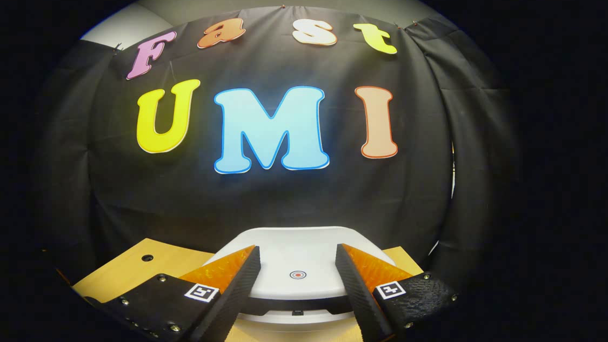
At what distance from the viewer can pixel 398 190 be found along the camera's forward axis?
0.596 meters

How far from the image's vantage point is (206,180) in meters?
0.500

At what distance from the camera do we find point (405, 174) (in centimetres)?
59.1

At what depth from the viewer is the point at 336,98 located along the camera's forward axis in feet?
1.715

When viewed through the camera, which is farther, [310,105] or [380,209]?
[380,209]

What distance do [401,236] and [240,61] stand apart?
1.027m

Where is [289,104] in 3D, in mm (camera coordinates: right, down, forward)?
(-45, -236, 503)

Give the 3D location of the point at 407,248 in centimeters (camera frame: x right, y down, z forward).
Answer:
(50.0, 41.5, 63.6)

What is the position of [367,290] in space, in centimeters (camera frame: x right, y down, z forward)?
(3.6, 7.5, 6.9)

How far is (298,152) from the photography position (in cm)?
52.5

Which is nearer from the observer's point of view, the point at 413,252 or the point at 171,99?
the point at 171,99

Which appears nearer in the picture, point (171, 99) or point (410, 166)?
point (171, 99)

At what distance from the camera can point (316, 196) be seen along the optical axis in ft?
1.818

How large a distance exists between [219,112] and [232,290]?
1.819ft

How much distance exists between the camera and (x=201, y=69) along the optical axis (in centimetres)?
44.4

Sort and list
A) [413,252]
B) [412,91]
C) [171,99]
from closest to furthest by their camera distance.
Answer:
[171,99] → [412,91] → [413,252]

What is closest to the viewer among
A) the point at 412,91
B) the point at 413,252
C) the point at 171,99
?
the point at 171,99

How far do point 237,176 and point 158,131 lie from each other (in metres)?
0.379

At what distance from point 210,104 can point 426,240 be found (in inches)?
45.14

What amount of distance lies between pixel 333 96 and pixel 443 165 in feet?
1.969

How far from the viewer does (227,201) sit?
51.7 centimetres

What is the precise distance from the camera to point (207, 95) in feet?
1.523

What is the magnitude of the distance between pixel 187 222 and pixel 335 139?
24.49 inches
